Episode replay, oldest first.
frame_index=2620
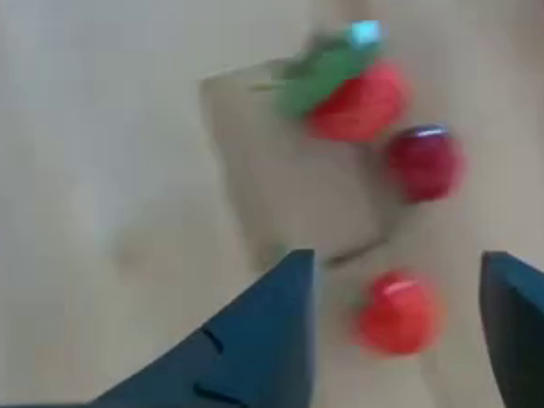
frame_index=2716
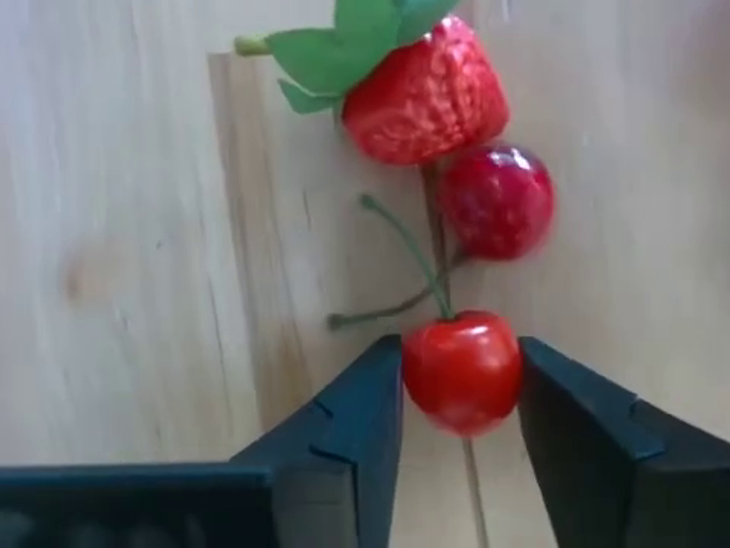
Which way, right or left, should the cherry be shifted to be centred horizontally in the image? left
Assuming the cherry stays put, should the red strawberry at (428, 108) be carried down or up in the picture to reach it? down
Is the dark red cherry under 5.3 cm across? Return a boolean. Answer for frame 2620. true
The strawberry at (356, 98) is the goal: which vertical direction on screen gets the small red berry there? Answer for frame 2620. up
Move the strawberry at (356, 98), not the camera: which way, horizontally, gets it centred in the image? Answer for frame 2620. left
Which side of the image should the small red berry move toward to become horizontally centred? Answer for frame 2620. left
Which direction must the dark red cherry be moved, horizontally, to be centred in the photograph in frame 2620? left
